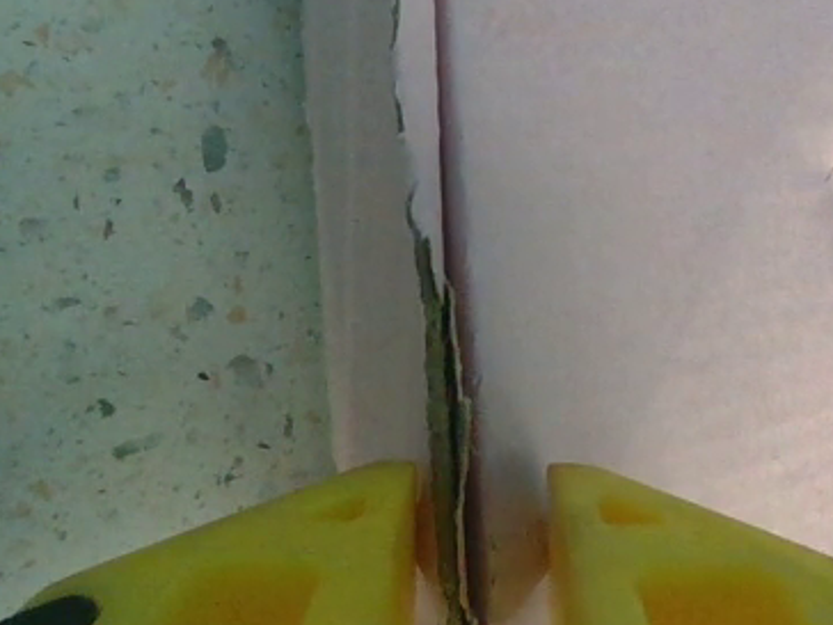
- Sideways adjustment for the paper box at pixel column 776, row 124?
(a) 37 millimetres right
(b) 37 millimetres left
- (a) 37 millimetres right
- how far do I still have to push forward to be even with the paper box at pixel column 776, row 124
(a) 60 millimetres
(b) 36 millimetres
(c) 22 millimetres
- (b) 36 millimetres
